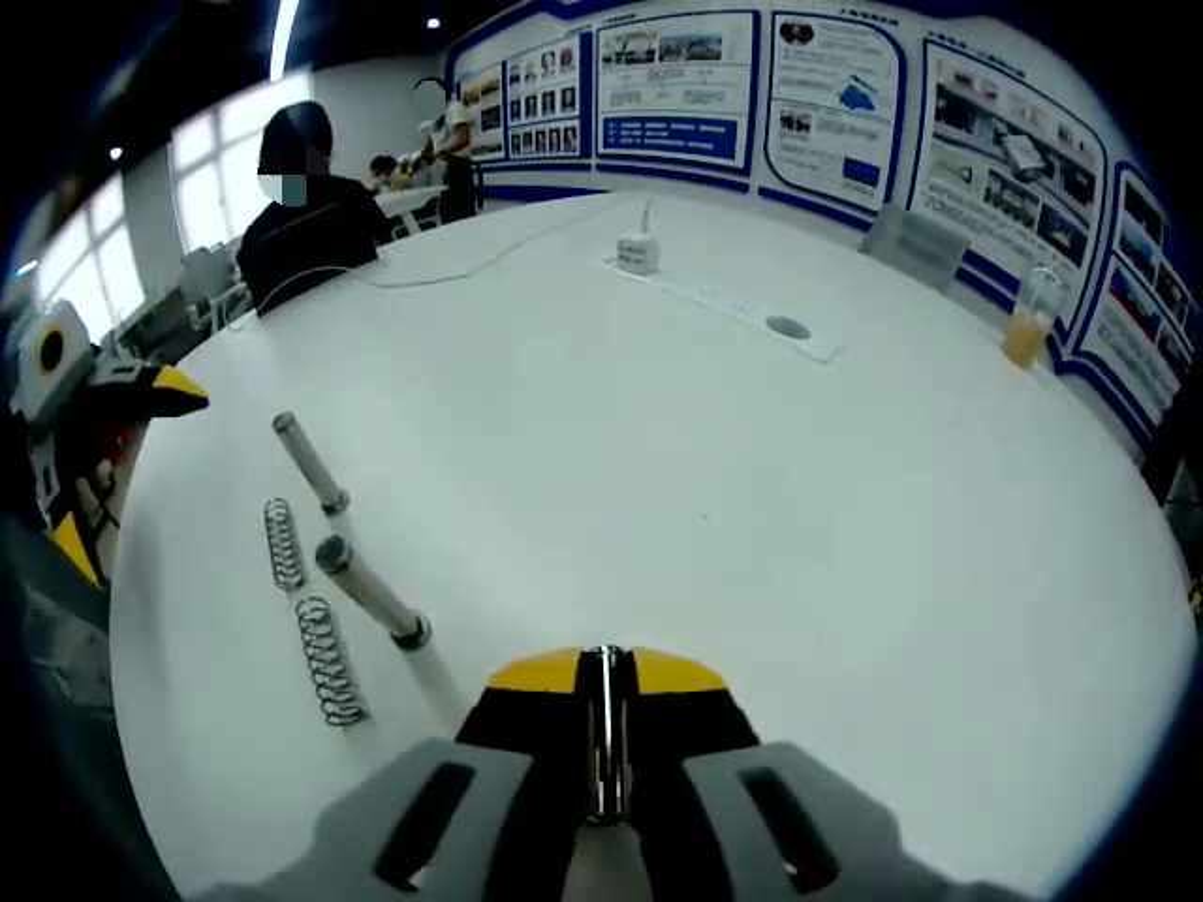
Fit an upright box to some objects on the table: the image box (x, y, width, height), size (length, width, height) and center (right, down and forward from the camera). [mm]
- metal cylindrical pin: [316, 536, 114, 114], [14, 11, 57], [-70, 47, 104] mm

